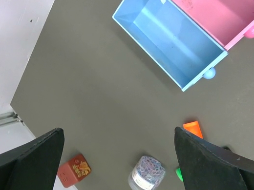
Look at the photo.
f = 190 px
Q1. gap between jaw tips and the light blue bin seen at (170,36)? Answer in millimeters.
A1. 255

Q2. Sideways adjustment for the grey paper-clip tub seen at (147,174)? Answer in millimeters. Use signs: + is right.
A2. 56

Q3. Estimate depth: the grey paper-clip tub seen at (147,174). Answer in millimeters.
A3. 362

